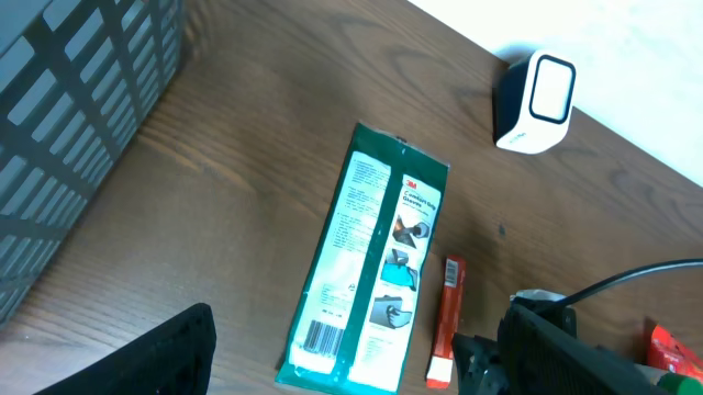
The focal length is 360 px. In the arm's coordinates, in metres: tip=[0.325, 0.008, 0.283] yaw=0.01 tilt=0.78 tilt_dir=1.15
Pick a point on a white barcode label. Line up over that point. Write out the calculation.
White barcode label: pixel (323, 339)
Going straight down, the gripper lands at: (240, 293)
Gap right in the image: about 0.085 m
Gap up in the image: about -0.045 m
Image right, in the arm's axes = (cos(yaw), sin(yaw)) = (cos(0.01), sin(0.01)) = (1.000, 0.010)
Image up, in the arm's axes = (-sin(yaw), cos(yaw)) = (-0.010, 1.000)
Move = gap right * image right + gap up * image up = 0.085 * (1.000, 0.010) + (-0.045) * (-0.010, 1.000) = (0.085, -0.044) m
Target = tip + move = (0.325, 0.008) + (0.085, -0.044) = (0.410, -0.036) m
Distance to move = sqrt(0.085^2 + (-0.044)^2) = 0.096 m
Lined up already (within 0.02 m)? 0.096 >= 0.02, so no
